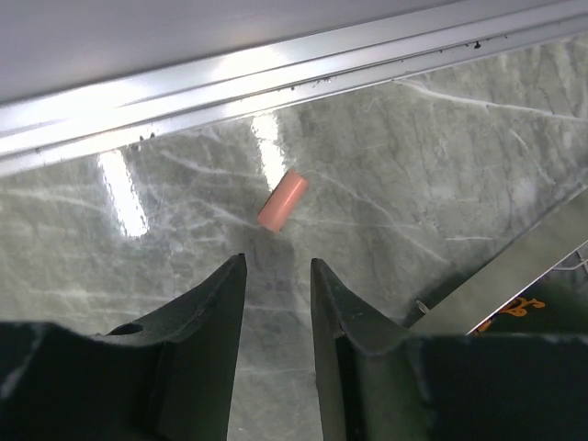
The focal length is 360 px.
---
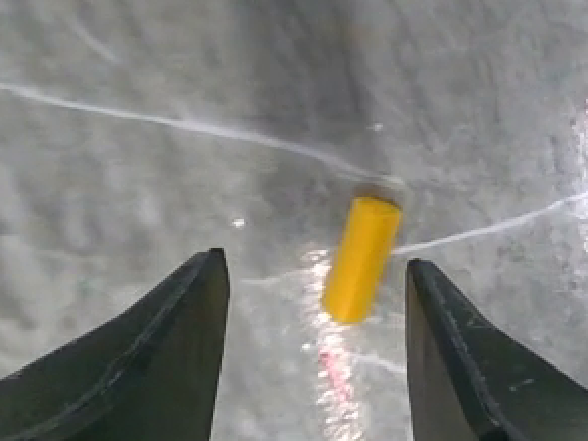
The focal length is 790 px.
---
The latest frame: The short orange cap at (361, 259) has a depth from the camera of eight inches.
